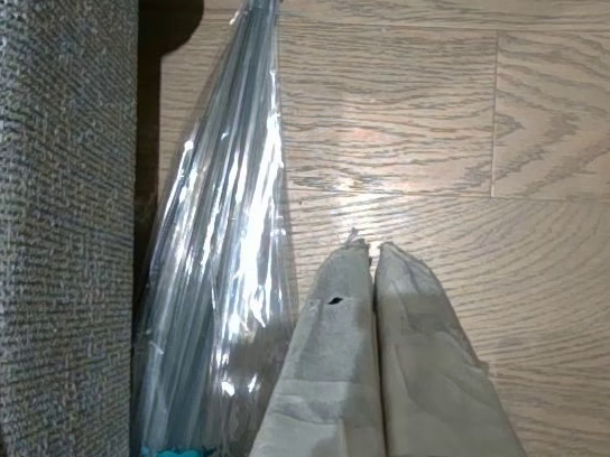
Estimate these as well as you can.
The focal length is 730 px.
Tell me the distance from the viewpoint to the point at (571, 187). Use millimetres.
approximately 580 millimetres

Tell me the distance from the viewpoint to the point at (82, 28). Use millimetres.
approximately 358 millimetres

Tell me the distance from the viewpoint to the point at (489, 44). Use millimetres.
approximately 590 millimetres

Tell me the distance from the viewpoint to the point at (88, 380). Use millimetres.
approximately 364 millimetres

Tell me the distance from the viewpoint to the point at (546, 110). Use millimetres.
approximately 585 millimetres

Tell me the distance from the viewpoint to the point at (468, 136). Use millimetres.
approximately 585 millimetres

